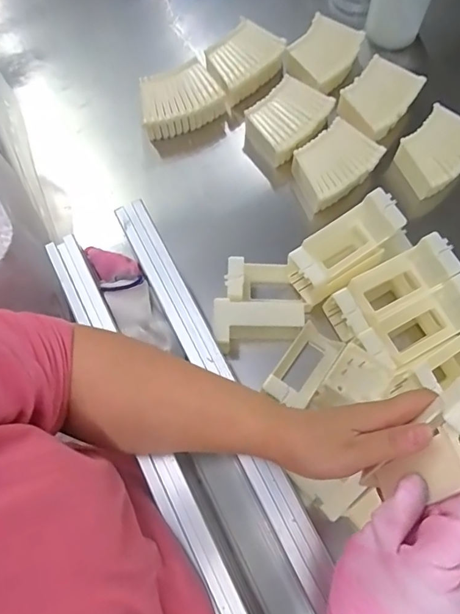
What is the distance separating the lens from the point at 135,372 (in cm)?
33.9

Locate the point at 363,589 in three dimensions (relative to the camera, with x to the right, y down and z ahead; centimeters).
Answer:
(7.9, 16.6, 26.6)

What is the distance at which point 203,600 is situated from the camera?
0.341 m

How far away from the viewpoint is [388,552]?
0.259 m

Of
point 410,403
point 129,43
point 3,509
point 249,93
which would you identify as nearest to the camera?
point 3,509

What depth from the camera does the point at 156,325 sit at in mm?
428

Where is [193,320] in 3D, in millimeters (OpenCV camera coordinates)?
(-33, 12, 430)

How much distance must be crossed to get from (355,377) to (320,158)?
297 mm

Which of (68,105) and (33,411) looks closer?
(33,411)

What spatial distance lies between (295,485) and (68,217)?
17.05 inches

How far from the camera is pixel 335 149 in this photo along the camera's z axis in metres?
0.597

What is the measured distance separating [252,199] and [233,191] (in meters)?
0.033

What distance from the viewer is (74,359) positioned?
0.331 metres

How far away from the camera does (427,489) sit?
0.946ft

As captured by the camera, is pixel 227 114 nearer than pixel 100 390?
No

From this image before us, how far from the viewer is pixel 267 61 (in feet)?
2.139

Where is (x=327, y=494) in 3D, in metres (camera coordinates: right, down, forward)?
(0.096, 0.184, 0.449)

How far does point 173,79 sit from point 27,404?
0.515 m

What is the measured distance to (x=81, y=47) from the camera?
37.85 inches

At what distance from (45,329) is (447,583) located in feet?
0.962

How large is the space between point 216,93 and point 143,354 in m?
0.432

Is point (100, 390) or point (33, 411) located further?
point (100, 390)

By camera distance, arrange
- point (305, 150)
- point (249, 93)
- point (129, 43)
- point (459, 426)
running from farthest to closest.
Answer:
point (129, 43) > point (249, 93) > point (305, 150) > point (459, 426)
